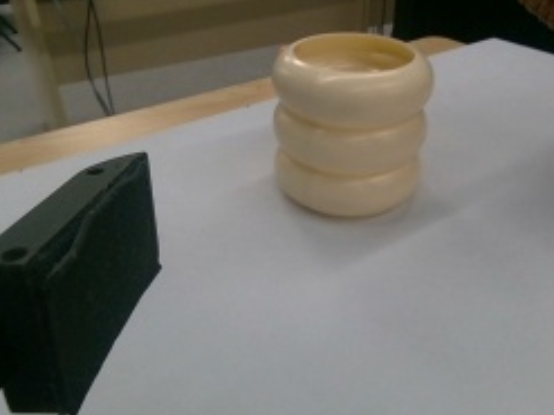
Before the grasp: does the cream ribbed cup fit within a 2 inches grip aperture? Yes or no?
No
